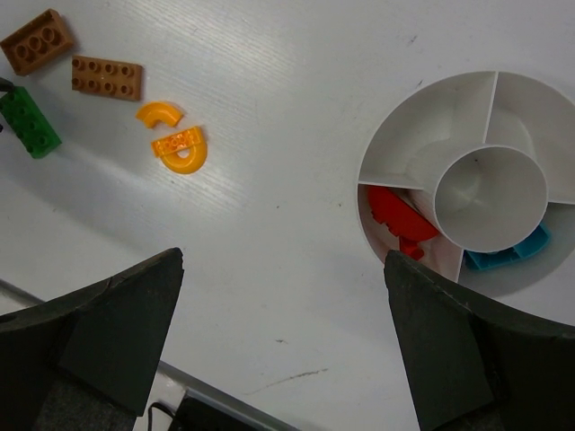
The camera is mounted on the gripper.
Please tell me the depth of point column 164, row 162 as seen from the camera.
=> 336 mm
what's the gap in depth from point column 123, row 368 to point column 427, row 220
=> 165 mm
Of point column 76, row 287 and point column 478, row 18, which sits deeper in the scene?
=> point column 76, row 287
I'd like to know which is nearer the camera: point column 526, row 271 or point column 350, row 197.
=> point column 526, row 271
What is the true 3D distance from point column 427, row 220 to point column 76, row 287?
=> 370 mm
